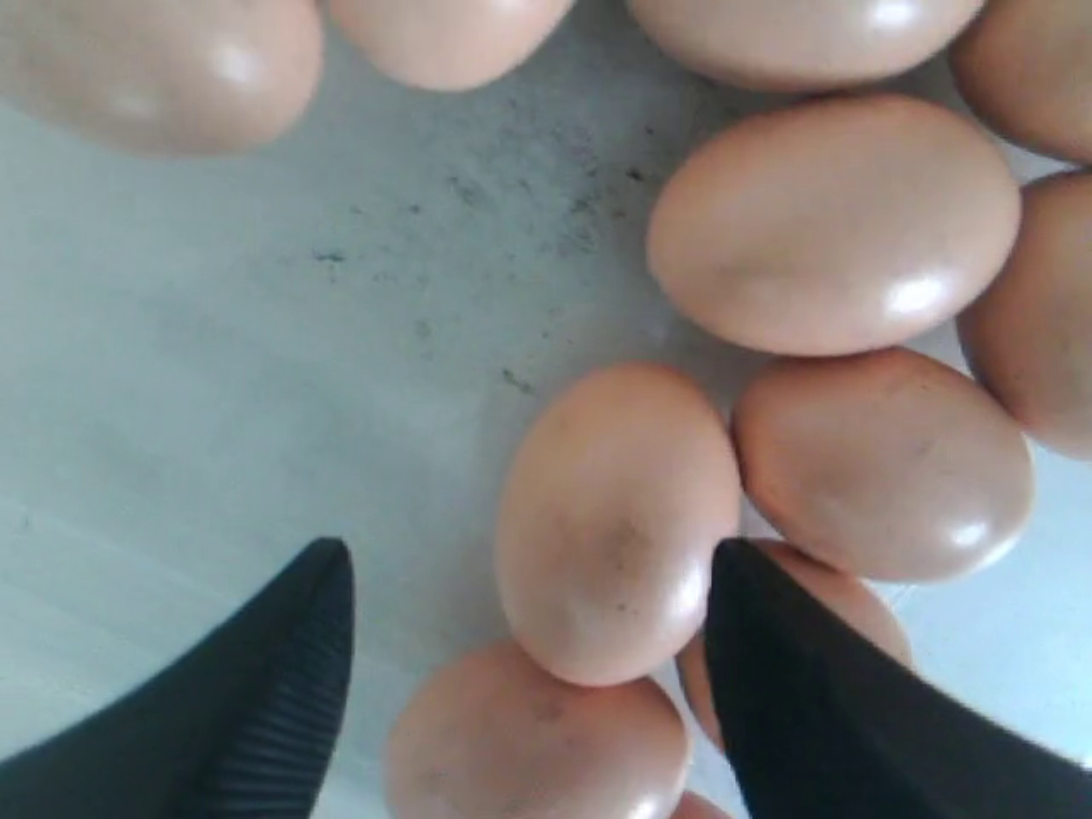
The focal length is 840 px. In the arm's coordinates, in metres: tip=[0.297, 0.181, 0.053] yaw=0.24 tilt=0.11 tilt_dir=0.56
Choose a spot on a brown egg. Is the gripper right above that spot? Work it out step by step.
Brown egg: pixel (620, 504)
Where the gripper would land: (529, 544)
Error right in the image ~ 0.015 m
Error up in the image ~ 0.006 m
Image right, in the arm's axes = (cos(yaw), sin(yaw)) = (cos(0.24), sin(0.24)) = (0.971, 0.238)
Image up, in the arm's axes = (-sin(yaw), cos(yaw)) = (-0.238, 0.971)
Move = error right * image right + error up * image up = 0.015 * (0.971, 0.238) + 0.006 * (-0.238, 0.971) = (0.013, 0.009) m
Goal = tip + move = (0.297, 0.181) + (0.013, 0.009) = (0.310, 0.190) m
Length of the move = sqrt(0.013**2 + 0.009**2) = 0.016 m
Lined up (within 0.02 m)? 0.016 < 0.02, so yes
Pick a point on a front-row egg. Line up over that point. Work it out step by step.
Front-row egg: pixel (1026, 333)
Where the gripper would land: (529, 544)
Error right in the image ~ 0.088 m
Error up in the image ~ 0.030 m
Image right, in the arm's axes = (cos(yaw), sin(yaw)) = (cos(0.24), sin(0.24)) = (0.971, 0.238)
Image up, in the arm's axes = (-sin(yaw), cos(yaw)) = (-0.238, 0.971)
Move = error right * image right + error up * image up = 0.088 * (0.971, 0.238) + 0.030 * (-0.238, 0.971) = (0.078, 0.050) m
Goal = tip + move = (0.297, 0.181) + (0.078, 0.050) = (0.375, 0.231) m
Length of the move = sqrt(0.078**2 + 0.050**2) = 0.093 m
Lined up to begin with (within 0.02 m)? 0.093 >= 0.02, so no
